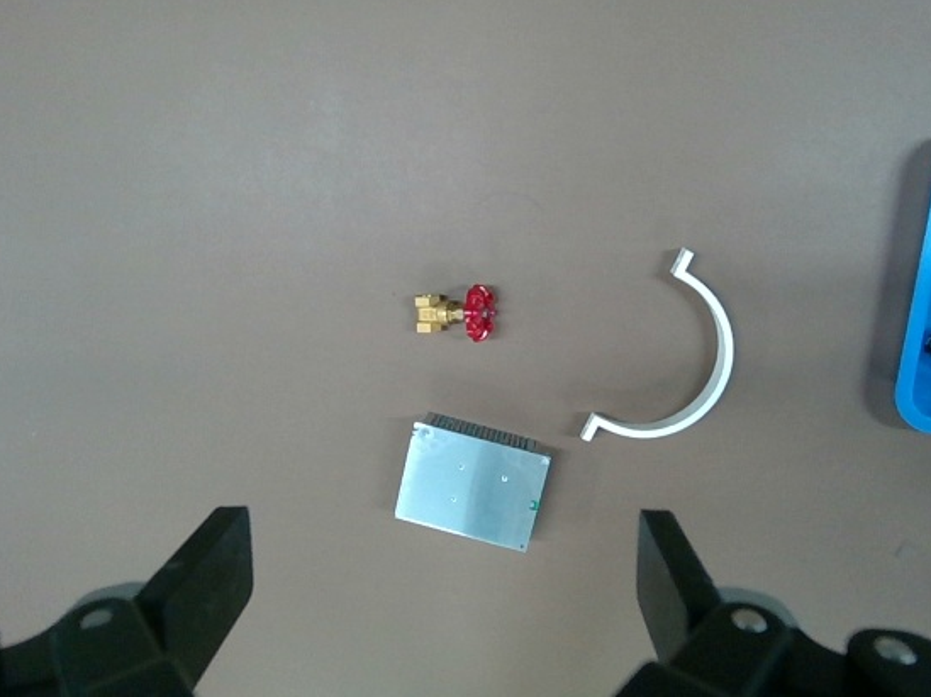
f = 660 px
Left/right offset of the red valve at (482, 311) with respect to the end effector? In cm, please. right 0.7 cm
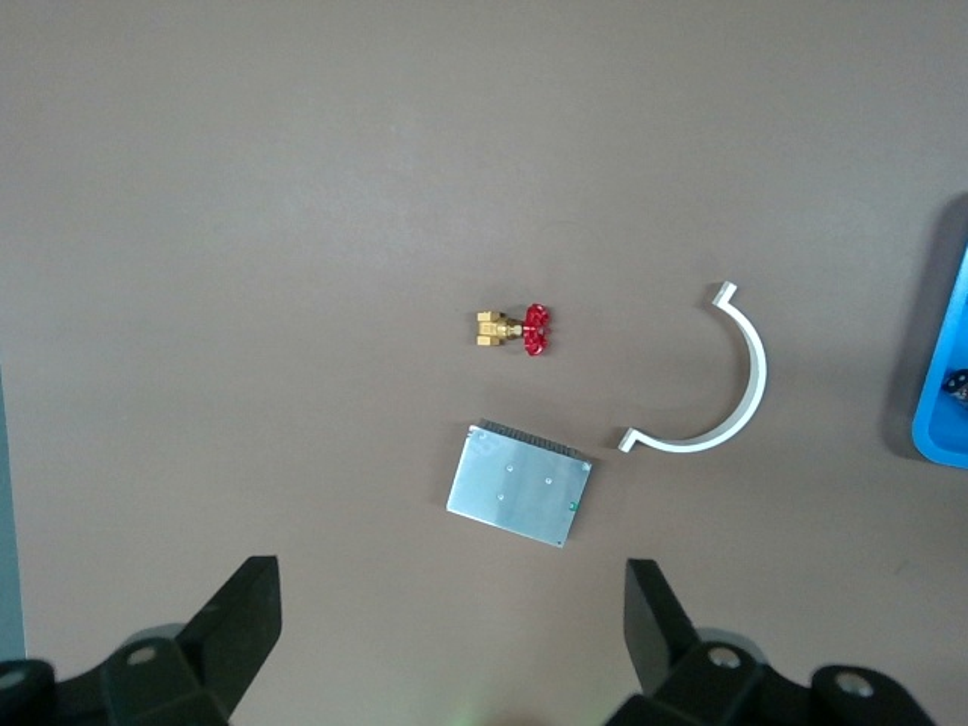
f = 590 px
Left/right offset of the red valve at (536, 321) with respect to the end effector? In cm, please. right 5.6 cm
